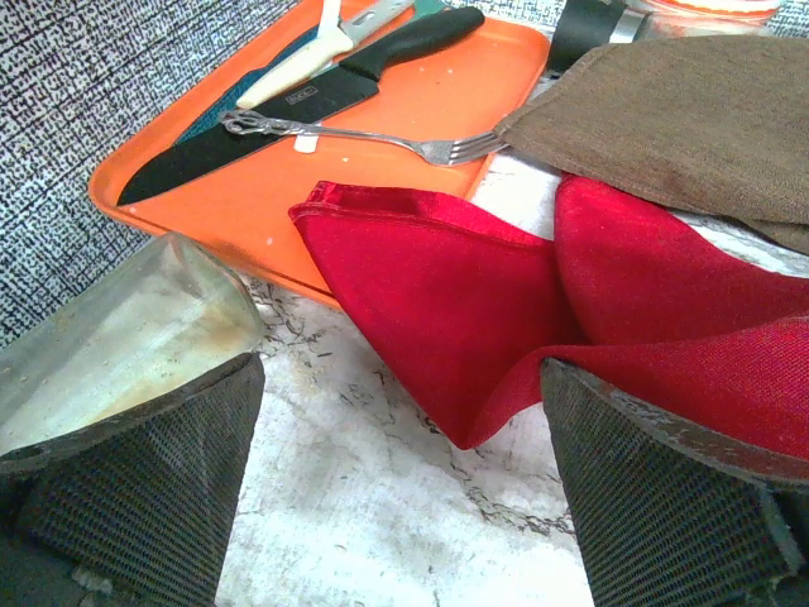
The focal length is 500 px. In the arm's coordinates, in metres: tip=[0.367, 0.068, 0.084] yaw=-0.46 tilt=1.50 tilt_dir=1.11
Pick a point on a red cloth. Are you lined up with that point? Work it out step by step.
Red cloth: at (462, 297)
Going straight down, the gripper lands at: (389, 456)
Gap right in the picture ≈ 0.035 m
Gap up in the picture ≈ 0.073 m
Picture right, in the arm's axes = (cos(yaw), sin(yaw)) = (cos(-0.46), sin(-0.46)) = (0.896, -0.444)
Picture up, in the arm's axes = (-sin(yaw), cos(yaw)) = (0.444, 0.896)
Move = gap right × picture right + gap up × picture up = 0.035 × (0.896, -0.444) + 0.073 × (0.444, 0.896) = (0.064, 0.050) m
Target = tip + move = (0.367, 0.068) + (0.064, 0.050) = (0.431, 0.118) m
Length of the move = √(0.064² + 0.050²) = 0.081 m
Lined up (within 0.02 m)? 0.081 ≥ 0.02, so no
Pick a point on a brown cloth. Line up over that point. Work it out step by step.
Brown cloth: at (687, 123)
Going straight down, the gripper lands at: (389, 456)
Gap right in the picture ≈ 0.161 m
Gap up in the picture ≈ 0.164 m
Picture right, in the arm's axes = (cos(yaw), sin(yaw)) = (cos(-0.46), sin(-0.46)) = (0.896, -0.444)
Picture up, in the arm's axes = (-sin(yaw), cos(yaw)) = (0.444, 0.896)
Move = gap right × picture right + gap up × picture up = 0.161 × (0.896, -0.444) + 0.164 × (0.444, 0.896) = (0.217, 0.075) m
Target = tip + move = (0.367, 0.068) + (0.217, 0.075) = (0.584, 0.143) m
Length of the move = √(0.217² + 0.075²) = 0.230 m
Lined up before moving (within 0.02 m)? 0.230 ≥ 0.02, so no
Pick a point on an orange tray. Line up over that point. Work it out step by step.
Orange tray: at (453, 94)
Going straight down, the gripper lands at: (389, 456)
Gap right in the picture ≈ 0.043 m
Gap up in the picture ≈ 0.268 m
Picture right, in the arm's axes = (cos(yaw), sin(yaw)) = (cos(-0.46), sin(-0.46)) = (0.896, -0.444)
Picture up, in the arm's axes = (-sin(yaw), cos(yaw)) = (0.444, 0.896)
Move = gap right × picture right + gap up × picture up = 0.043 × (0.896, -0.444) + 0.268 × (0.444, 0.896) = (0.158, 0.221) m
Target = tip + move = (0.367, 0.068) + (0.158, 0.221) = (0.525, 0.289) m
Length of the move = √(0.158² + 0.221²) = 0.272 m
Lined up before moving (within 0.02 m)? 0.272 ≥ 0.02, so no
